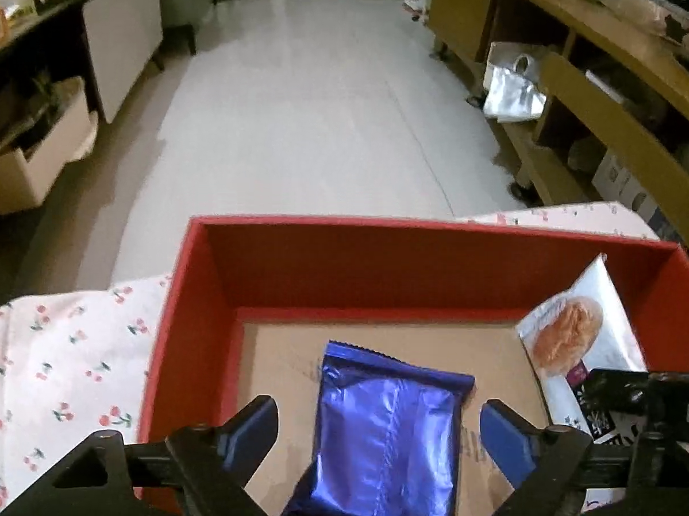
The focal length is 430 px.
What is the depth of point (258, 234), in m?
0.198
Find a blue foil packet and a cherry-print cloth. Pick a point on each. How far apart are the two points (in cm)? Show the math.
Blue foil packet: pixel (384, 466), depth ≈ 18.4 cm
Cherry-print cloth: pixel (42, 372), depth ≈ 19.2 cm
Difference across the image ≈ 20.2 cm
Depth difference = 19.2 − 18.4 = 0.8 cm
Total distance = √(difference across the image² + depth difference²) = √(20.2² + 0.8²) = 20.2 cm
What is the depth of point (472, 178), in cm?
84.2
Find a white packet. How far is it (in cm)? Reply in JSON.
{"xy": [578, 331], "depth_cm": 19.9}
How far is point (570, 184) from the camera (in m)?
0.654
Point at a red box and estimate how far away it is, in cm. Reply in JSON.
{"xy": [243, 269], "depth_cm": 21.4}
